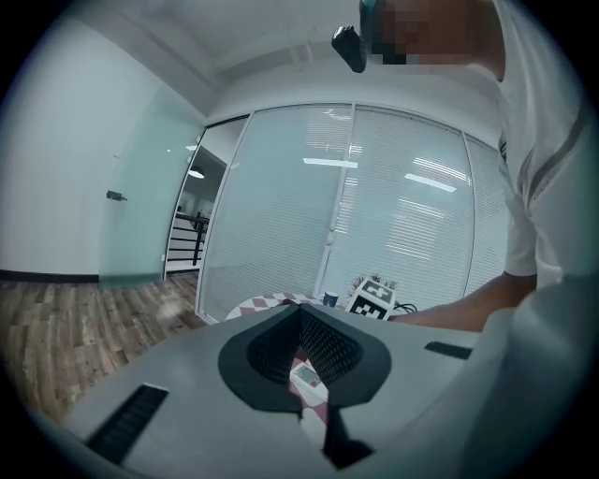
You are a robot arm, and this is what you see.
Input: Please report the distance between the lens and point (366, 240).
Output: 87.1 cm
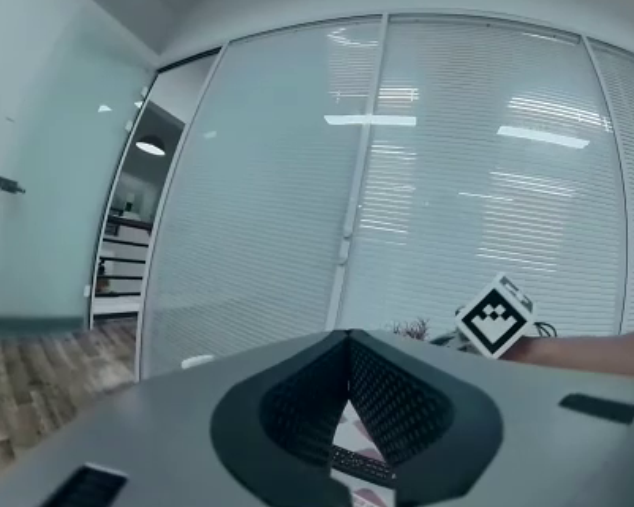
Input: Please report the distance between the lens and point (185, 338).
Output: 113.2 cm
